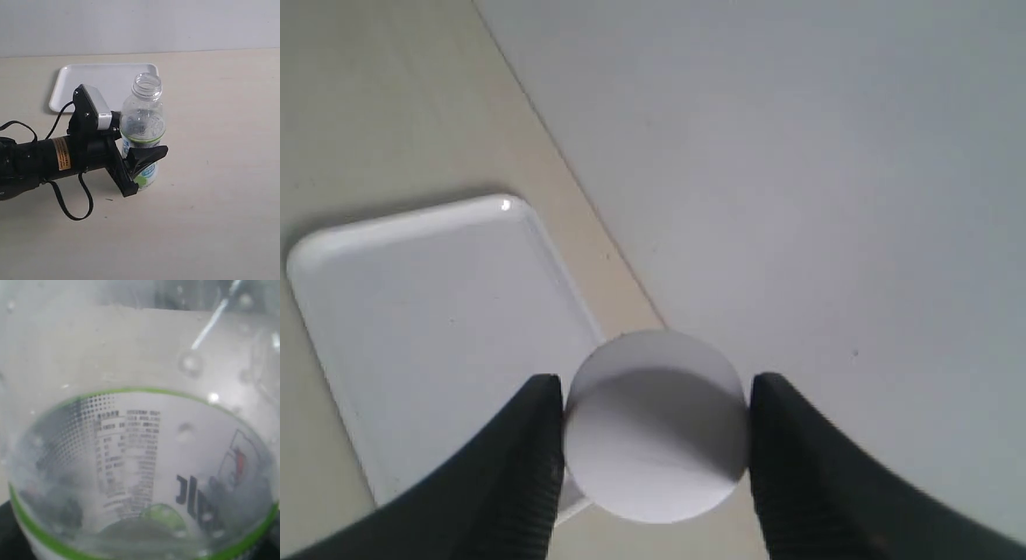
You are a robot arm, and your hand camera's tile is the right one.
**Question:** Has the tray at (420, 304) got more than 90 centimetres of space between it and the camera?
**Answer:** No.

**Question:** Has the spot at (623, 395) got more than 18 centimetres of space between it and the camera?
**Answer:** No.

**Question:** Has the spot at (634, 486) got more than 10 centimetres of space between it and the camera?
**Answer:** No.

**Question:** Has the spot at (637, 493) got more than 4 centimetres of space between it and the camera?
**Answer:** Yes.

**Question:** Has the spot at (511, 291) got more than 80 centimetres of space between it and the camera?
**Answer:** No.

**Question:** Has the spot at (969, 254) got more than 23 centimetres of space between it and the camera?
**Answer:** Yes.

